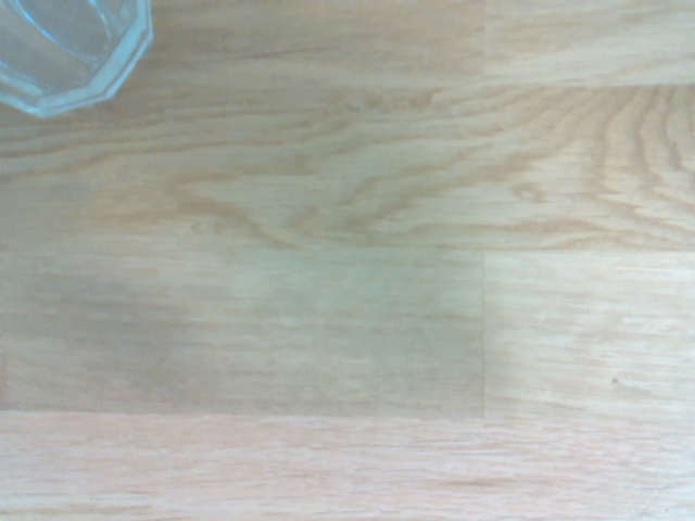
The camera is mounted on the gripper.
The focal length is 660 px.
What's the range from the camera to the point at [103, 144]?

21.4 centimetres.

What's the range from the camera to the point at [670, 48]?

20.1 centimetres.

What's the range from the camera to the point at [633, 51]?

20.1 centimetres.

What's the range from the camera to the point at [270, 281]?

21.1 centimetres.

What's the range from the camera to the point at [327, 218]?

20.9 centimetres.

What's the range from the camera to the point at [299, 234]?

21.0 centimetres.

